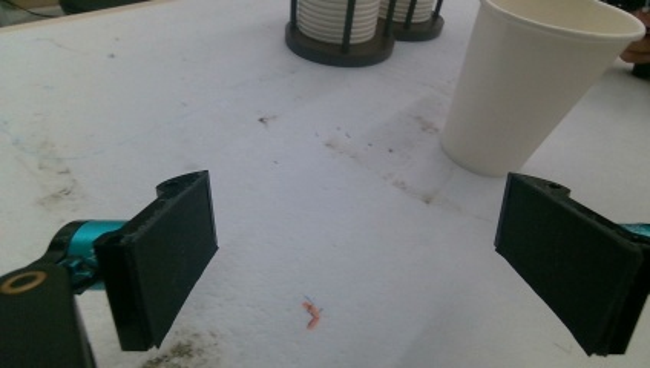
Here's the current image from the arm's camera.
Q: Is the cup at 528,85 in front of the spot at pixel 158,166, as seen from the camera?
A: Yes
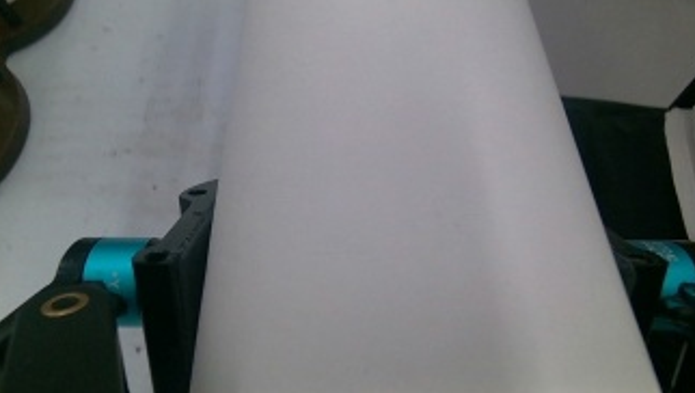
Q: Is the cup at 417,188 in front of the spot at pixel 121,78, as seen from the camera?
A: Yes
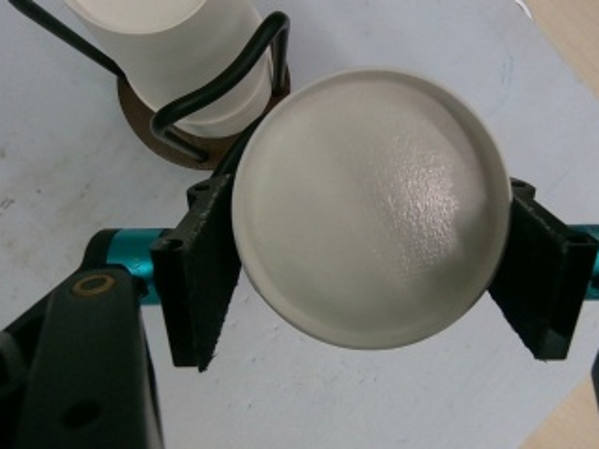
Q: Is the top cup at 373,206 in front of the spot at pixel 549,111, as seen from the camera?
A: Yes
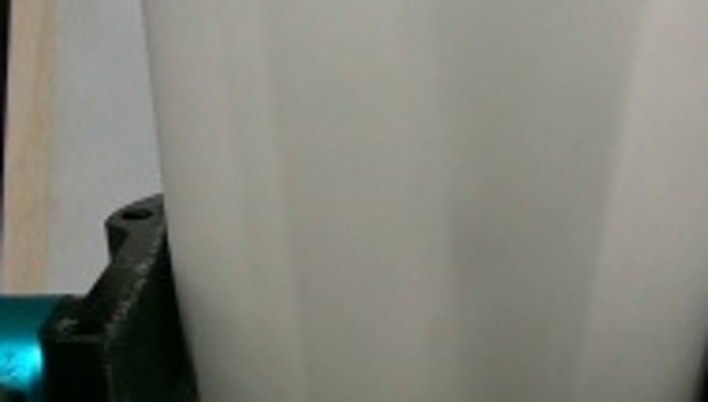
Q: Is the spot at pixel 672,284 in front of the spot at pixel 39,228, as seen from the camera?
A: Yes
